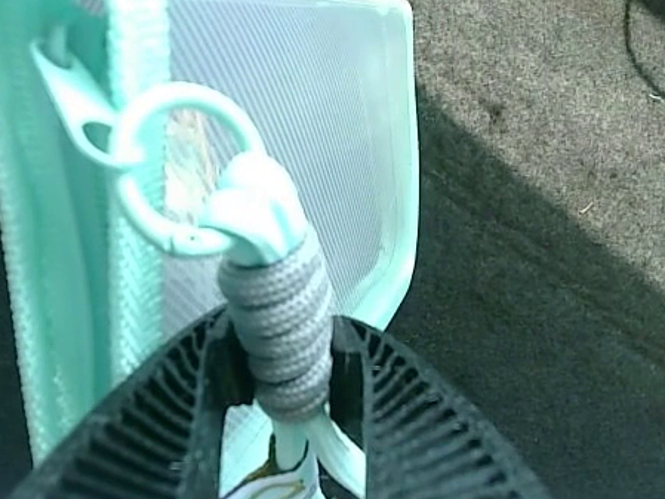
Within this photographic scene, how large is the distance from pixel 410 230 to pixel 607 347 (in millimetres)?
105

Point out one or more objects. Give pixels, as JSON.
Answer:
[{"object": "grey cord", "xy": [282, 299]}]

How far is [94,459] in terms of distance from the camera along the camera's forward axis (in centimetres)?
9.3

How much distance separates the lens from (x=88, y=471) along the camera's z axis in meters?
0.091

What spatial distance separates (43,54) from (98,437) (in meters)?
0.062

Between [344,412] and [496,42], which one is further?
[496,42]

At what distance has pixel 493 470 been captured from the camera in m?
0.090

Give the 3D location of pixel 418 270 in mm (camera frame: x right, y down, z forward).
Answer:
(40, 10, 309)

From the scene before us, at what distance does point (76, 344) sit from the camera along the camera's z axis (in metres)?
0.131

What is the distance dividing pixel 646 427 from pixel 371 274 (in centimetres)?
14.2

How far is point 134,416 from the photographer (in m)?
0.102

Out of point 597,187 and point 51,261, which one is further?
point 597,187

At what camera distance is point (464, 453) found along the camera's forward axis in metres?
0.093

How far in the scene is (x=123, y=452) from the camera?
0.094 meters

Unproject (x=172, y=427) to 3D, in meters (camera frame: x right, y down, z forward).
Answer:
(-0.024, 0.027, 0.102)

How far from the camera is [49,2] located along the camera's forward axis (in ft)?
0.354

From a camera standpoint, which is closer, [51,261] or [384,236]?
[51,261]

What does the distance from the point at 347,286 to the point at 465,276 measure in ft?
0.184
